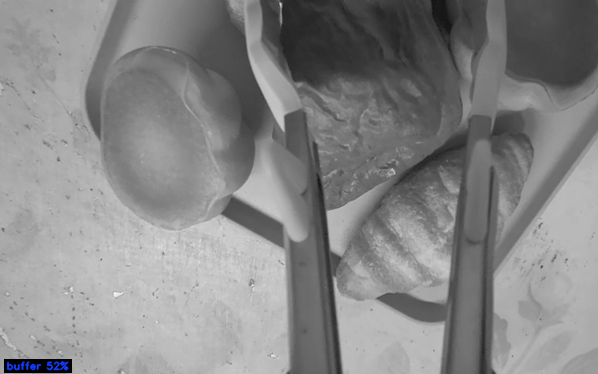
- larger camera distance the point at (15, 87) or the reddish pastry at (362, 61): point at (15, 87)
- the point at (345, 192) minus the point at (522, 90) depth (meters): 0.05
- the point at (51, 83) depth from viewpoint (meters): 0.25
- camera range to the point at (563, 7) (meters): 0.14
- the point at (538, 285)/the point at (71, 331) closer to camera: point at (538, 285)
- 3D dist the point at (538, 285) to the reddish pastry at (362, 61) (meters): 0.21
